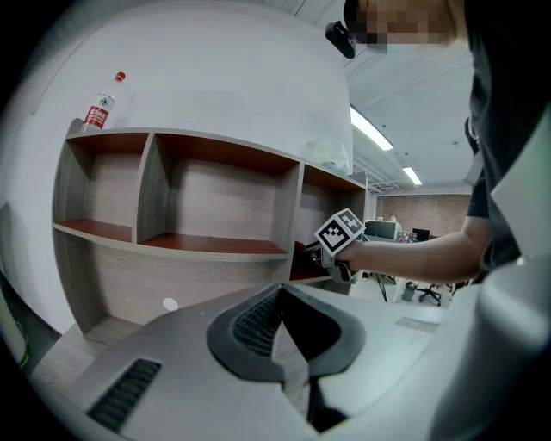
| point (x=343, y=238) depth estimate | 0.238 m. |
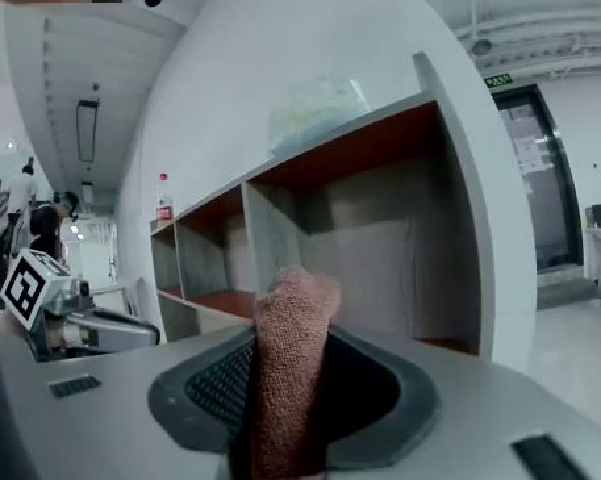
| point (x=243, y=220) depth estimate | 0.491 m. |
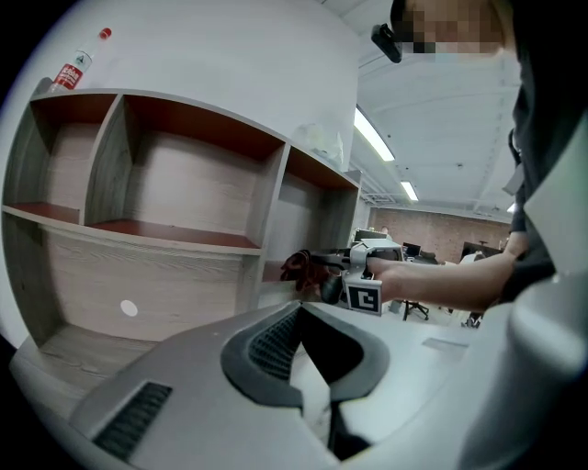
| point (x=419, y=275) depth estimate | 0.163 m. |
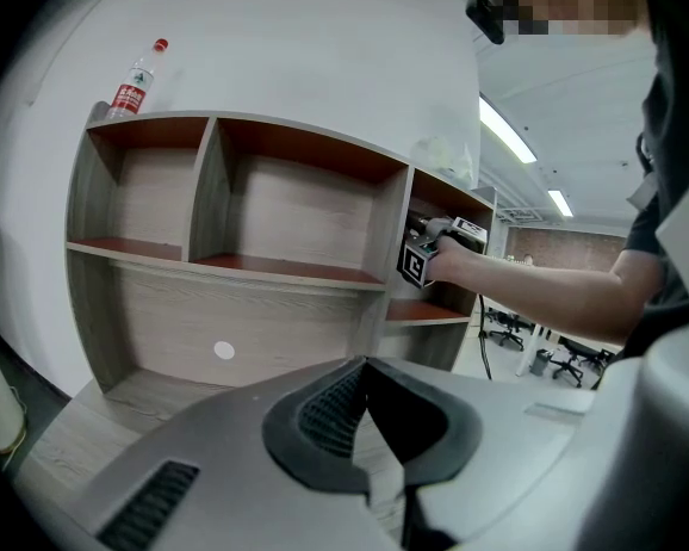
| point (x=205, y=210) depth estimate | 0.234 m. |
